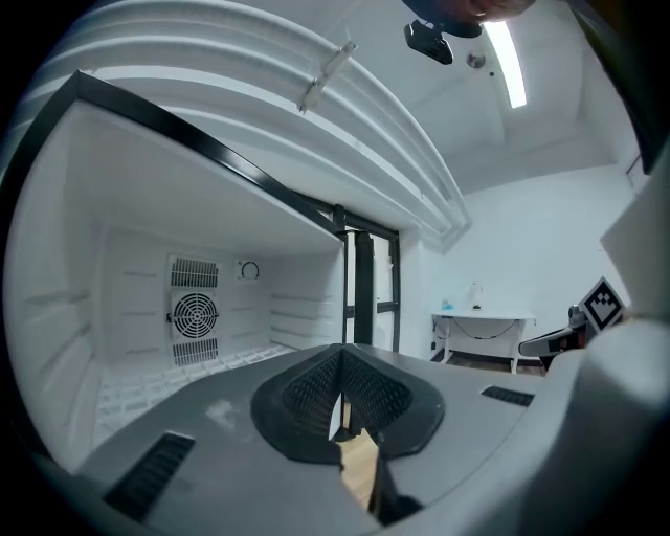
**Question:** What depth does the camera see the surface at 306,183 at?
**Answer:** approx. 0.97 m

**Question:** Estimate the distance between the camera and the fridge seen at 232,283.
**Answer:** approx. 0.30 m

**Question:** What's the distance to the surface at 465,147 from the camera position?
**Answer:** approx. 1.48 m

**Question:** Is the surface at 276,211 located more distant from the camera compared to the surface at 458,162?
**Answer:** no

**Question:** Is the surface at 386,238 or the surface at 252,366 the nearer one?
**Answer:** the surface at 252,366

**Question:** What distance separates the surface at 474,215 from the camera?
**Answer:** approx. 1.80 m

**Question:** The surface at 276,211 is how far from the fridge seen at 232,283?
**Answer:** approx. 0.22 m

